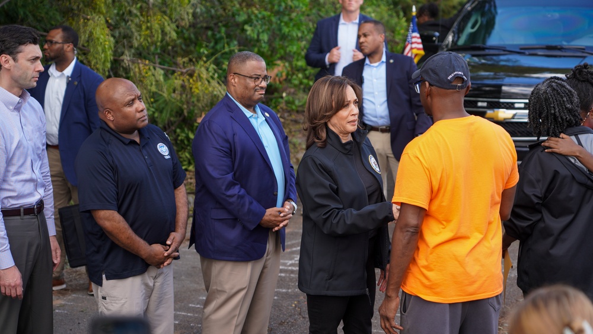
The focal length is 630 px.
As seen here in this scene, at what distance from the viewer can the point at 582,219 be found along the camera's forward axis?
3393 millimetres

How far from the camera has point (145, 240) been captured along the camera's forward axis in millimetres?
3795

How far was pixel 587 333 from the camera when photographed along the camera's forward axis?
1.72 metres

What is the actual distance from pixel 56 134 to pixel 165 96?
2.50 meters

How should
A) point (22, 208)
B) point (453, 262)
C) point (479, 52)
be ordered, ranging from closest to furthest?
1. point (453, 262)
2. point (22, 208)
3. point (479, 52)

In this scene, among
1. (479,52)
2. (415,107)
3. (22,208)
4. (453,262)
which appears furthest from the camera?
(479,52)

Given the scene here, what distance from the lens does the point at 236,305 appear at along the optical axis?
405 cm

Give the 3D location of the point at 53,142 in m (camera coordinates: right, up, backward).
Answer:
(-2.21, 0.22, -5.71)

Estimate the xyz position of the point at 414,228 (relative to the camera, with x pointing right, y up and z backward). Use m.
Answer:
(0.57, -0.29, -2.99)

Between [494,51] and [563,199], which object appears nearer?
[563,199]

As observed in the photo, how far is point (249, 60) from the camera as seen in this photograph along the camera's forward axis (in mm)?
4156

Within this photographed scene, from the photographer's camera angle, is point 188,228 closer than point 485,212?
No

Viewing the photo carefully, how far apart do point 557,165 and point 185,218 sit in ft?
7.47

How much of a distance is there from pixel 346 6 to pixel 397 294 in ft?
15.7

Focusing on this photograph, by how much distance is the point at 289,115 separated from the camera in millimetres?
11672

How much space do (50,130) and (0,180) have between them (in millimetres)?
2322

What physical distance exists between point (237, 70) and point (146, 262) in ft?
4.48

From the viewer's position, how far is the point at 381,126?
6.81 meters

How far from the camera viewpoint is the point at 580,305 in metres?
1.78

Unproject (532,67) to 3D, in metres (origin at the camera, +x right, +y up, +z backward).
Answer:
(2.74, 1.15, -7.27)

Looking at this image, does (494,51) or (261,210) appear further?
(494,51)

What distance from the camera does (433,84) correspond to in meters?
3.04

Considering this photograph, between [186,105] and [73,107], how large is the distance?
2985 mm
